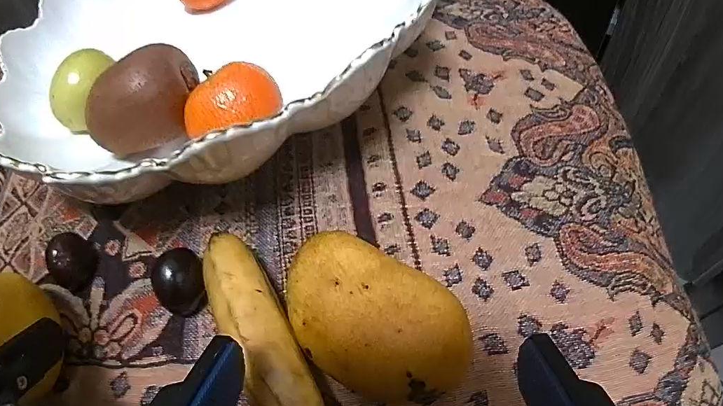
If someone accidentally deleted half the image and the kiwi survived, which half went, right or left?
right
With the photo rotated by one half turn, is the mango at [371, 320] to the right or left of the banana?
left
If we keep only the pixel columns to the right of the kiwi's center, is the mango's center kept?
yes
